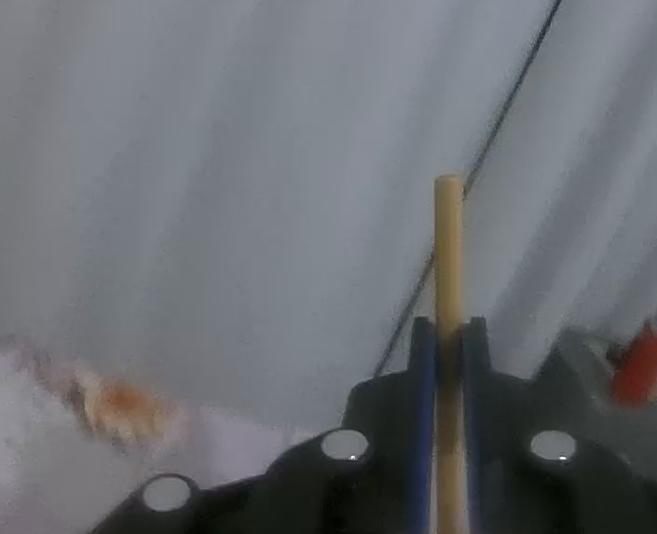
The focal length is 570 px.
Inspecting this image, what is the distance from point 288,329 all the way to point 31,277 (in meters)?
0.469

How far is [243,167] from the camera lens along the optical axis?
83.3 cm

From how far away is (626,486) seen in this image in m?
0.065

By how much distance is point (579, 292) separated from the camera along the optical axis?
863mm

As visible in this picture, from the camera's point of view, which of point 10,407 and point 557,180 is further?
point 557,180

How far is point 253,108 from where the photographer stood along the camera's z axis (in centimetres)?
80.3

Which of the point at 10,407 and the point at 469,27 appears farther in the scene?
the point at 469,27

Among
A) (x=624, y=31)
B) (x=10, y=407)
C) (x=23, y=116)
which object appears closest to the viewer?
(x=10, y=407)

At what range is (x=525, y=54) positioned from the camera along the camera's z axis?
2.381 feet

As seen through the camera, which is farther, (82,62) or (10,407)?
(82,62)

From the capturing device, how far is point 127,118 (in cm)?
82.1

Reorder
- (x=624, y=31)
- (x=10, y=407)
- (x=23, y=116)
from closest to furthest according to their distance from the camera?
(x=10, y=407)
(x=624, y=31)
(x=23, y=116)

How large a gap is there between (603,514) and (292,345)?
888mm

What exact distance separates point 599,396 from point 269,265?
640 mm

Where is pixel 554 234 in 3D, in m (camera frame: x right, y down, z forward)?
(0.349, -0.048, 0.843)

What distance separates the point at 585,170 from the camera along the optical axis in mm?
790

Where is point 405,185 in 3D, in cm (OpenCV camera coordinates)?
(11.2, -11.8, 82.2)

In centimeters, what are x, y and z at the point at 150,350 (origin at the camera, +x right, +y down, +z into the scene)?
(-31.2, 14.8, 95.8)

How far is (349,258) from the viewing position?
0.874m

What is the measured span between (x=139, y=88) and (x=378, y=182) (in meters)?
0.391

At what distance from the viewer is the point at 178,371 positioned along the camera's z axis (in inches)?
38.26

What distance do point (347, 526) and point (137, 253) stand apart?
0.875 m

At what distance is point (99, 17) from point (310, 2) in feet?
1.105
